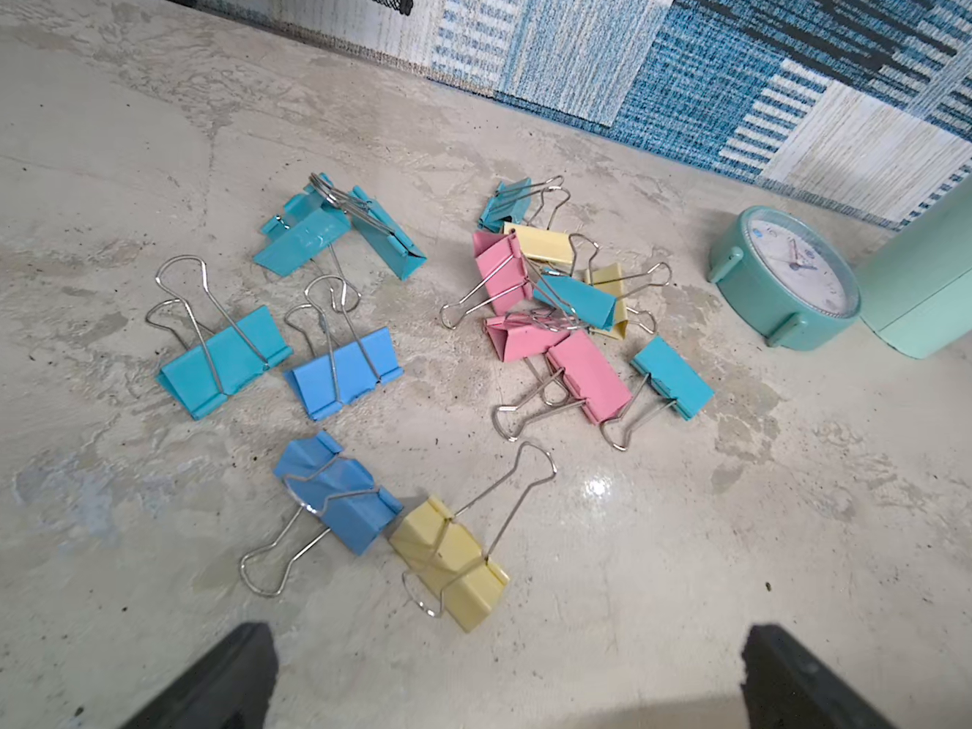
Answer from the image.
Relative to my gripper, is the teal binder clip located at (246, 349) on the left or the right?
left
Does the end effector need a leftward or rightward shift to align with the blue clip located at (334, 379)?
left
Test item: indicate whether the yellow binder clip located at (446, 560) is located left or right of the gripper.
left
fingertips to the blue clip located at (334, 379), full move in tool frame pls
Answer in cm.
8.4 to the left, 2.1 down, 14.2 forward
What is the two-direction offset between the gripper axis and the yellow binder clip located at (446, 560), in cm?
2.8 to the left, 7.0 down
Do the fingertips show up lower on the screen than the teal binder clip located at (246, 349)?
yes
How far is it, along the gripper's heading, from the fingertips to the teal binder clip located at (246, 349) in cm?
14.2
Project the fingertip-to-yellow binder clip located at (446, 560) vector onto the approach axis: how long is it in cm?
8.6
